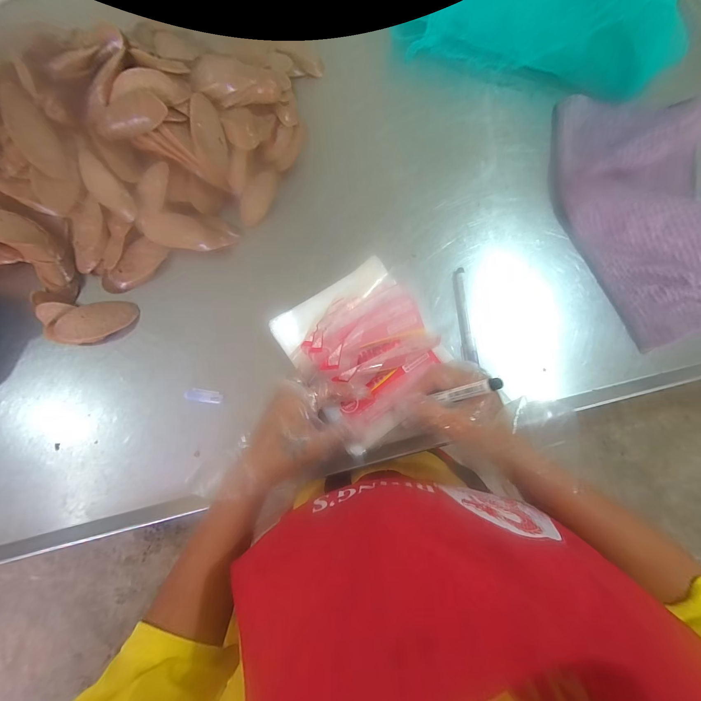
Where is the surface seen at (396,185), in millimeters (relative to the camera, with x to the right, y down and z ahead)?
(65, -233, 443)

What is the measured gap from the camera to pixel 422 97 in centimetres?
47.1

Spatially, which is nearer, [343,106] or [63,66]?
[63,66]

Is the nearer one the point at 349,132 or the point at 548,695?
the point at 548,695

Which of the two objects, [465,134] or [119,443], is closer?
[119,443]

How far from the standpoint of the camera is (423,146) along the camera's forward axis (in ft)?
1.494

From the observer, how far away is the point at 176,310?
405mm

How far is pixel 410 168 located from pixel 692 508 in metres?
1.734

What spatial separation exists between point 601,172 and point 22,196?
726 mm

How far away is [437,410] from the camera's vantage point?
0.892 ft

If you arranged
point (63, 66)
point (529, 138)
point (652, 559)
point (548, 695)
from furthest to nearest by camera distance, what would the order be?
point (529, 138) → point (63, 66) → point (652, 559) → point (548, 695)

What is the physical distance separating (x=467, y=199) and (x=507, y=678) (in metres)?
0.471

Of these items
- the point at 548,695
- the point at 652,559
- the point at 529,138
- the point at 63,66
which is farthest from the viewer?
the point at 529,138

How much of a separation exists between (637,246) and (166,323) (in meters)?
0.618

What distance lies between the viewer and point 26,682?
1077 millimetres

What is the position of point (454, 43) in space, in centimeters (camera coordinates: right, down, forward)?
(15.6, -45.7, 46.9)

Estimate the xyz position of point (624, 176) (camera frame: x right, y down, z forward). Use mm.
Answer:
(356, -227, 410)

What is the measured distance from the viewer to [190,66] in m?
0.370

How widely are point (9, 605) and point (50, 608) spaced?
0.570 feet

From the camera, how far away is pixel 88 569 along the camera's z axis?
3.635 ft

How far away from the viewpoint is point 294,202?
1.419ft

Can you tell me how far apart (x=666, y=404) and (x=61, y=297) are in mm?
1877

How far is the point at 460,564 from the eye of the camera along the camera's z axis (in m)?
0.156
